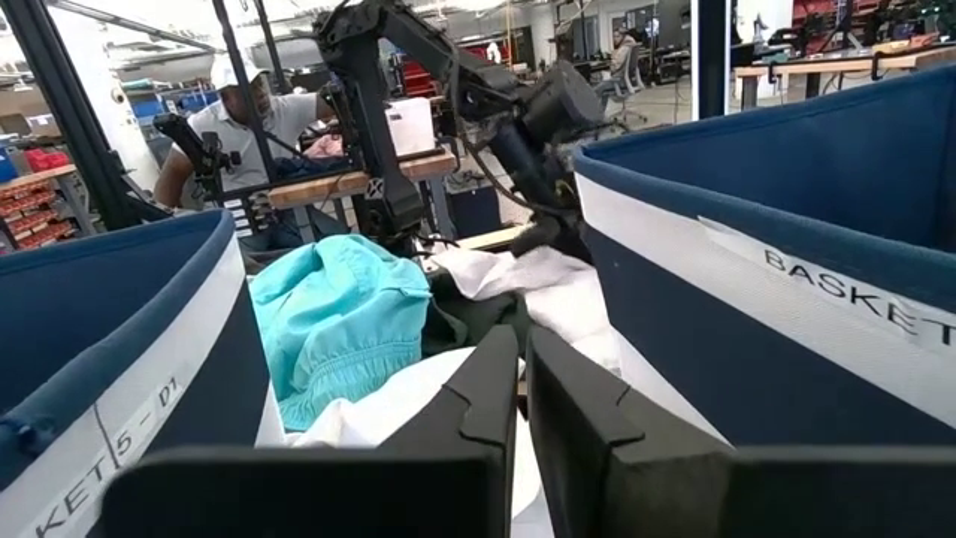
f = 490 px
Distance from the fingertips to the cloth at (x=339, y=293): thirty-eight centimetres.
